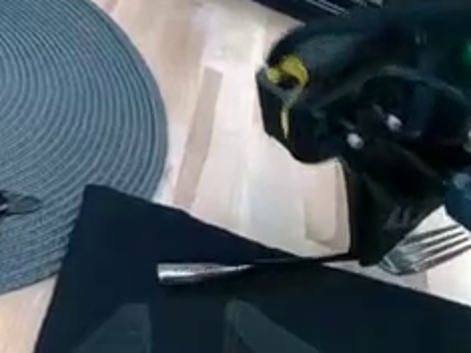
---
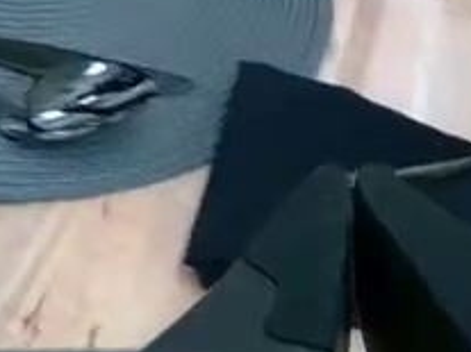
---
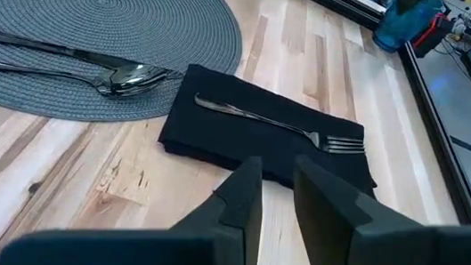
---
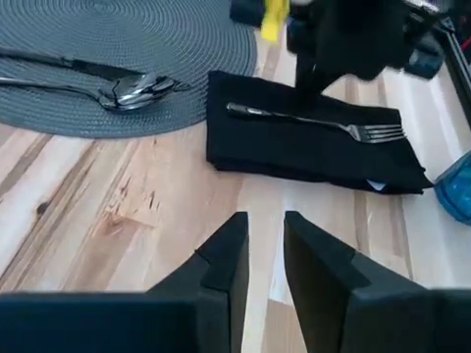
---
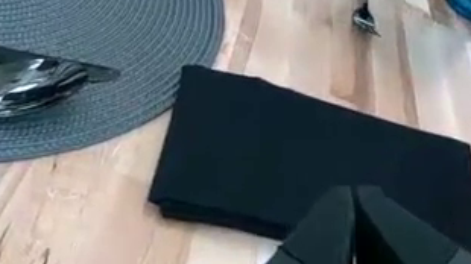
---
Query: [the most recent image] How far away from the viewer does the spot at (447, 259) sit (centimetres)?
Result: 6.7 cm.
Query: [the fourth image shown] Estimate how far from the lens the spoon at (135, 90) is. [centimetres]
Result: 27.5 cm.
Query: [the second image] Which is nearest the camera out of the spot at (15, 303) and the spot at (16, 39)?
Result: The spot at (15, 303).
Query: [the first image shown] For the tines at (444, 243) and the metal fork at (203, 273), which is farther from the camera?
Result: The tines.
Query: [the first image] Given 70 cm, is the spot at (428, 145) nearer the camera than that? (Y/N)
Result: Y.
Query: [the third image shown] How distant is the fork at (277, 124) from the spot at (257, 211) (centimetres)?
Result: 26.1 cm.
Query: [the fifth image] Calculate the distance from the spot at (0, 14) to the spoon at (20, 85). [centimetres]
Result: 8.3 cm.
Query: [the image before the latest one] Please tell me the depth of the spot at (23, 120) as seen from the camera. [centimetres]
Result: 24.5 cm.
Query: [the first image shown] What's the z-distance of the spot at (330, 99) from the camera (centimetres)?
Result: 29.5 cm.
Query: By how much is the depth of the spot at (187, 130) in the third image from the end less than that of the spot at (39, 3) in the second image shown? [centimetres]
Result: 7.5 cm.
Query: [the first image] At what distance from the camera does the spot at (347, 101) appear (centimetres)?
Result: 29.9 cm.
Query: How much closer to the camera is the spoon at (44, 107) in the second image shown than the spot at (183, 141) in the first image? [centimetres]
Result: 13.9 cm.
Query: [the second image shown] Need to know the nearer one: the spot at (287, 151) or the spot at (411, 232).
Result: The spot at (411, 232).
